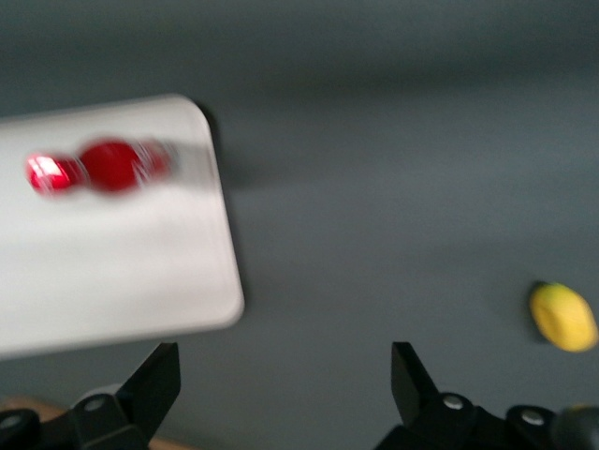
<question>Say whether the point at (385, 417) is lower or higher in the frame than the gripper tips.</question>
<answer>lower</answer>
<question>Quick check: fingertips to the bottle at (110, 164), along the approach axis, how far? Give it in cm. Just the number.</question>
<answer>13.9</answer>
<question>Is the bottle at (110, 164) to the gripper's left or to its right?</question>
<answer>left</answer>
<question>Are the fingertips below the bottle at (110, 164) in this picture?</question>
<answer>yes</answer>
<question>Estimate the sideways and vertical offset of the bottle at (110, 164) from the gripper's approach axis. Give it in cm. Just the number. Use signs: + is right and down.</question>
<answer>(-14.3, -8.4)</answer>
